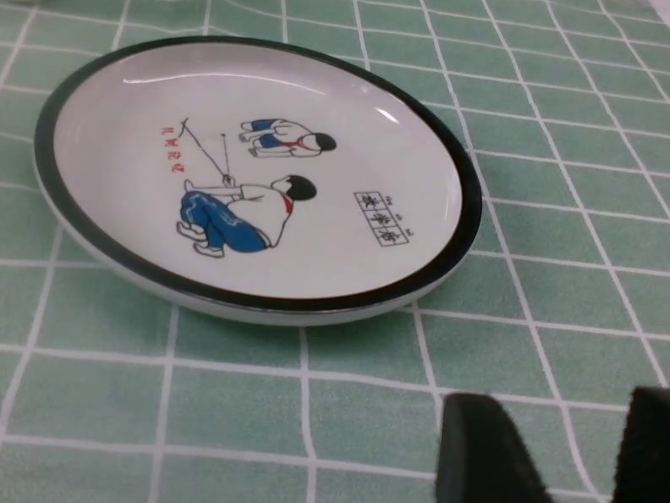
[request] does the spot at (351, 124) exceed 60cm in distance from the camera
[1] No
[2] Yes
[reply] [1] No
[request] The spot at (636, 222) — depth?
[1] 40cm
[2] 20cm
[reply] [1] 40cm
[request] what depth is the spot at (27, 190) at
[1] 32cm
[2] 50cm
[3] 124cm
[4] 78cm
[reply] [1] 32cm
